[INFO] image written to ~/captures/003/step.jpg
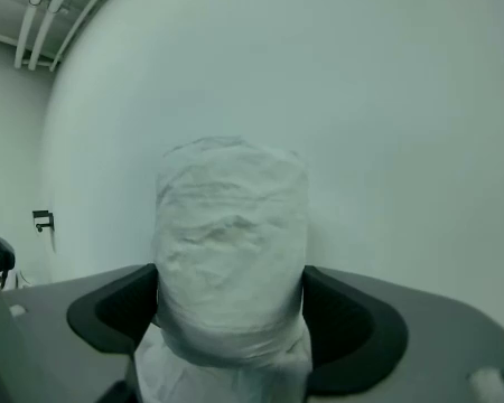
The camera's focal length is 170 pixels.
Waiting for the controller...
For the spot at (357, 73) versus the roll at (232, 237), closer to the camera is the roll at (232, 237).
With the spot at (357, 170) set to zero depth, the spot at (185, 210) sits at -2.9 inches.
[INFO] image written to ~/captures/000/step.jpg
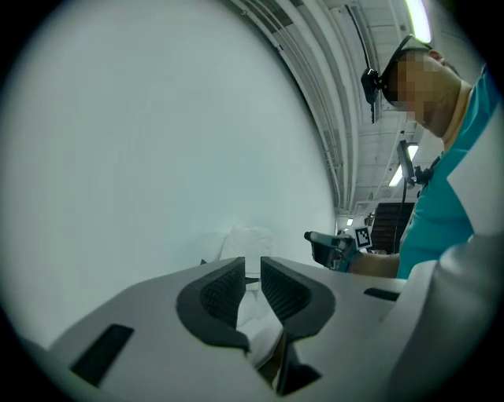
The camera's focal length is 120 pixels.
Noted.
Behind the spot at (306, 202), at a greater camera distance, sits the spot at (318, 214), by 14.3 inches.
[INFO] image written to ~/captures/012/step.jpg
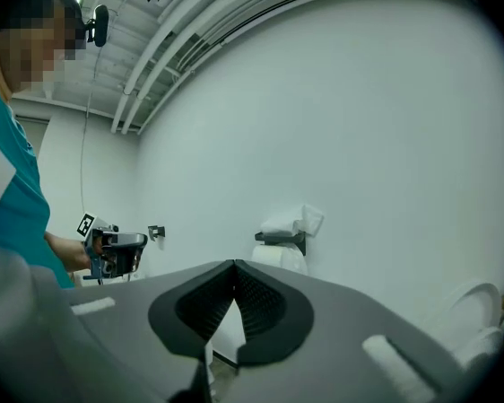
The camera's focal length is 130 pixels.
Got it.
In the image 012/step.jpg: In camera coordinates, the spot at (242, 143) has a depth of 25.7 inches.
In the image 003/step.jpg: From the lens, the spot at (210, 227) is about 2.7 inches away.
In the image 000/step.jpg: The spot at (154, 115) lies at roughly 6.4 inches from the camera.
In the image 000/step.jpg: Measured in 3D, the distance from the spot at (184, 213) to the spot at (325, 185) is 71.3 inches.
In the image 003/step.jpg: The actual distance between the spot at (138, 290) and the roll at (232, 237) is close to 1.9 inches.
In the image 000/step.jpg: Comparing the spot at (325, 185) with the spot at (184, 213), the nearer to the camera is the spot at (184, 213).
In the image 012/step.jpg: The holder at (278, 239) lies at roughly 18.3 inches from the camera.
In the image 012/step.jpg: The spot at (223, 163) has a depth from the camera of 28.1 inches.
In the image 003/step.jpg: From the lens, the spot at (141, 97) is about 9.4 inches away.
